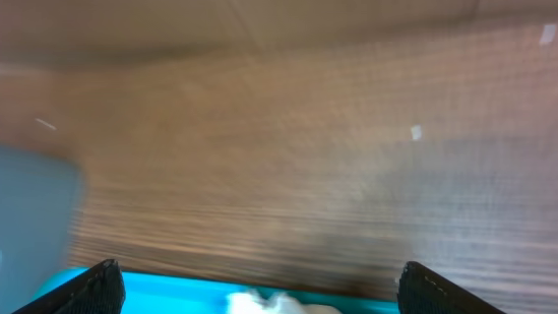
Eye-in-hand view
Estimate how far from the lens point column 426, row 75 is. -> Looks like 21.7 cm.
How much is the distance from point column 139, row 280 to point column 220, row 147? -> Just about 10.8 cm.
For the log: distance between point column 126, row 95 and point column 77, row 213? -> About 11.1 cm apart.
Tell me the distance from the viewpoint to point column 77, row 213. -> Approximately 26.5 cm.
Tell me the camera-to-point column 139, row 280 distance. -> Roughly 21.8 cm.
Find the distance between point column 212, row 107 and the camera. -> Around 25.8 cm.
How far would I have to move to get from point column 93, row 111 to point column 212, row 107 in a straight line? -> About 12.8 cm apart.
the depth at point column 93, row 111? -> It's 29.7 cm away.
